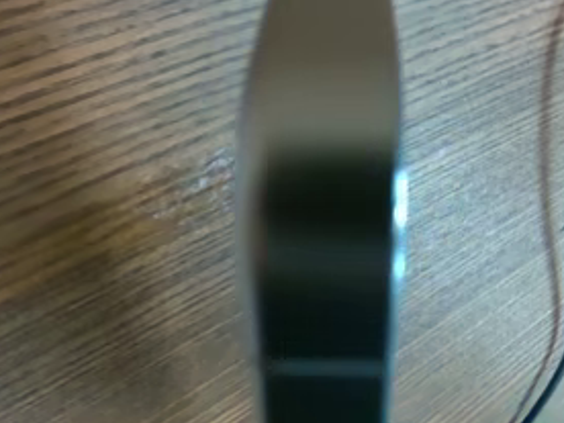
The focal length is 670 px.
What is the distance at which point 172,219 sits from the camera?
5.48 inches

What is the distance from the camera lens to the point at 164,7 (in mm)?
121

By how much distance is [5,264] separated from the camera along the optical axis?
122 millimetres

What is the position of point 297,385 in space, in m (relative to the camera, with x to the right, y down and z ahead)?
(0.001, 0.013, 0.051)

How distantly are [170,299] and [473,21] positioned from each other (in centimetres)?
10.3

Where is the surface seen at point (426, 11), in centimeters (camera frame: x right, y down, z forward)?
(3.5, -4.8, 15.8)

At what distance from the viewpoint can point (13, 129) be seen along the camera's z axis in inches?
4.47

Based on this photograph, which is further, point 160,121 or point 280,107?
point 160,121

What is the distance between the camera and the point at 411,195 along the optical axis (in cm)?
18.2

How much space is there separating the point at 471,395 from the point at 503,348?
22mm

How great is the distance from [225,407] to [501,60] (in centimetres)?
12.1

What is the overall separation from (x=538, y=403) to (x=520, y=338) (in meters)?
0.057

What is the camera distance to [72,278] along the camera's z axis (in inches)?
5.15

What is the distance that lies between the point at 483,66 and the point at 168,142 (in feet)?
0.311

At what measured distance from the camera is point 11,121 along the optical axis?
0.370 ft

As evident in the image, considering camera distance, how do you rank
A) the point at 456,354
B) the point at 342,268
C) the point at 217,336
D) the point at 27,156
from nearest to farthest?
the point at 342,268
the point at 27,156
the point at 217,336
the point at 456,354

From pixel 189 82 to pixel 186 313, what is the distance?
0.053 m

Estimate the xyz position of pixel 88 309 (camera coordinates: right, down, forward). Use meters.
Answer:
(-0.038, 0.020, 0.135)

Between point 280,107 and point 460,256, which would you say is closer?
point 280,107

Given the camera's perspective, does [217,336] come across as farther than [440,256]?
No

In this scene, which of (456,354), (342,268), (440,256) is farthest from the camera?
(456,354)

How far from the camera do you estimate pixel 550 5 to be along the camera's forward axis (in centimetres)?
18.6

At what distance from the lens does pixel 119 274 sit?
137mm
